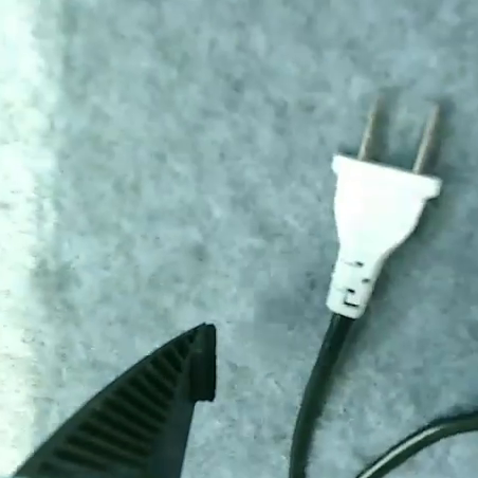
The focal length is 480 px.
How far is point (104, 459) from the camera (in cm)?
8.4
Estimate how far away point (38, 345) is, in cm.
15.7
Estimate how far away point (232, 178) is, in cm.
12.5
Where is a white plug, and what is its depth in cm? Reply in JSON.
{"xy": [381, 200], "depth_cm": 11.4}
